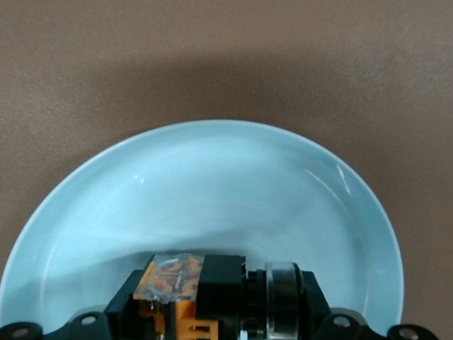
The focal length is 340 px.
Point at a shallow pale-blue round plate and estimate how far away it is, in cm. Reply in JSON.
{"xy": [253, 190], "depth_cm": 15.9}
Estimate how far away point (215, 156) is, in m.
0.151
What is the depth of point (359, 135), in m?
0.171
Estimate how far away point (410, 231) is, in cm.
18.6
